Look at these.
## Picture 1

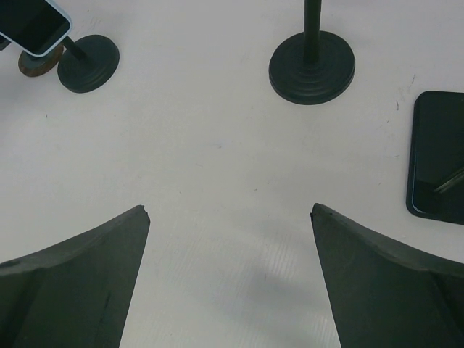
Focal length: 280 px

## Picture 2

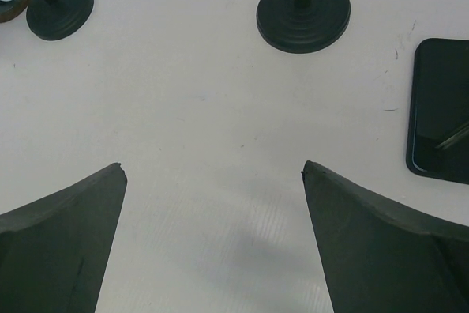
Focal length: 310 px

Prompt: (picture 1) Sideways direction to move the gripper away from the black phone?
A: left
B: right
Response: A

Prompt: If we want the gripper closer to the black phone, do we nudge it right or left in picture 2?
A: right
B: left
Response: A

